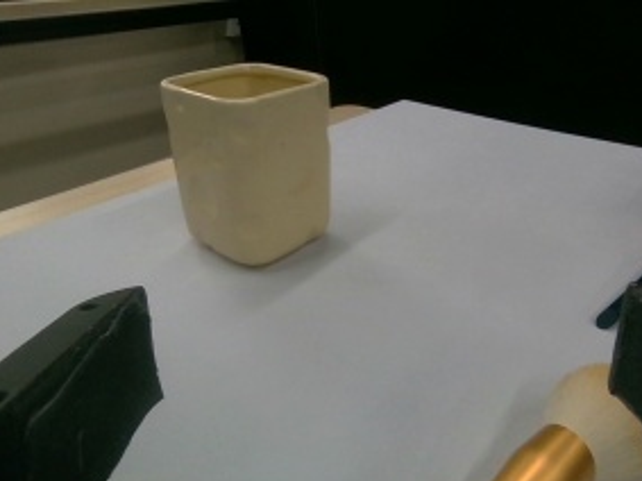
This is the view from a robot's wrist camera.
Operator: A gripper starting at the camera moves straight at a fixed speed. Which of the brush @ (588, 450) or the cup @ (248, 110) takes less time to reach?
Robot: The brush.
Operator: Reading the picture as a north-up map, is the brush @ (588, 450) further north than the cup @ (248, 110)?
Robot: No.
